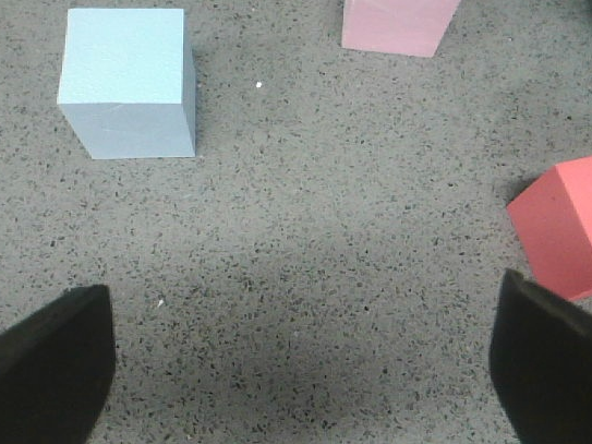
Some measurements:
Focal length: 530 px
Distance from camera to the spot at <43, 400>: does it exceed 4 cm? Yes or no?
Yes.
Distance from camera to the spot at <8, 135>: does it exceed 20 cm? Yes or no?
Yes.
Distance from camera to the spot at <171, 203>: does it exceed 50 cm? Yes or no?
No.
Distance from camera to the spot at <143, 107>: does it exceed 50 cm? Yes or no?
No.
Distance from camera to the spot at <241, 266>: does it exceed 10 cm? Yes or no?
Yes.
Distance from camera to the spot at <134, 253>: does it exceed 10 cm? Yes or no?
Yes.
